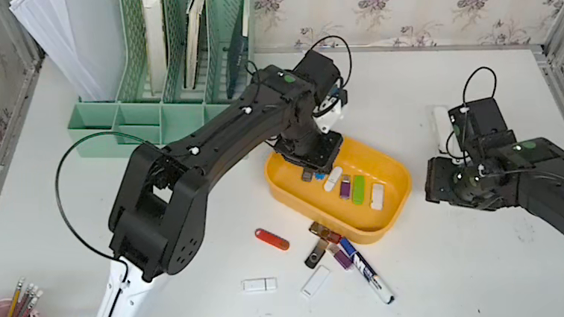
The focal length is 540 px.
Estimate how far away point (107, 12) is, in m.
1.07
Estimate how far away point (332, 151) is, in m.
0.85
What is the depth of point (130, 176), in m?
0.59
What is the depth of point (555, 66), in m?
1.28
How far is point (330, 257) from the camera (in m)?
0.92
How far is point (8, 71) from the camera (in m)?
1.17
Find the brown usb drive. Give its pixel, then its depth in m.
(321, 230), 0.945 m
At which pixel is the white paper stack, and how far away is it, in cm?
(71, 8), 96.5 cm
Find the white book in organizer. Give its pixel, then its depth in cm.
(157, 54), 104.4 cm
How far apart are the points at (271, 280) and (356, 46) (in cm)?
60.4
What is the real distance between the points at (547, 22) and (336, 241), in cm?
72.5
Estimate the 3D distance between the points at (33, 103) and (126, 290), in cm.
66.3
